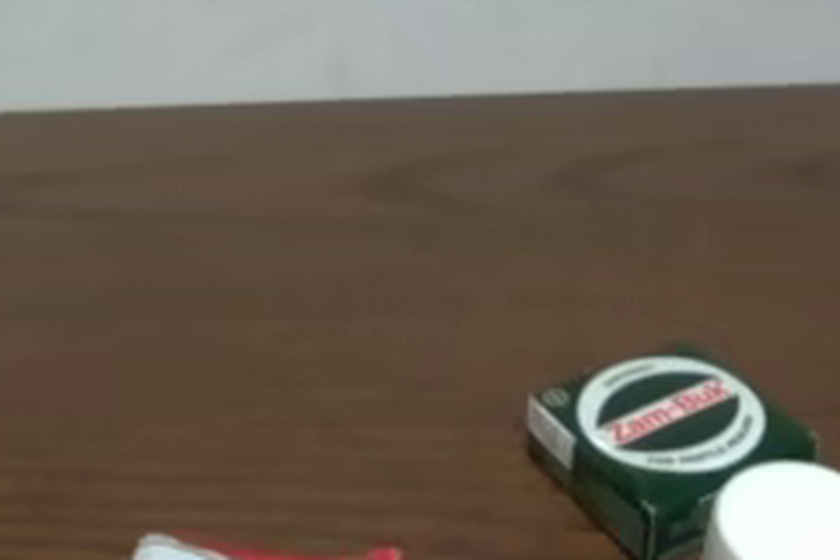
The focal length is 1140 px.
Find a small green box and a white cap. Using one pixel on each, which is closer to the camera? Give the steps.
Small green box: pixel (656, 421), depth ≈ 34.4 cm
White cap: pixel (796, 558), depth ≈ 18.1 cm
Depths: 18.1 < 34.4
Answer: white cap
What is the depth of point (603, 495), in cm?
33.6
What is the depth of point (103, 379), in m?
0.419
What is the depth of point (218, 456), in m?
0.379
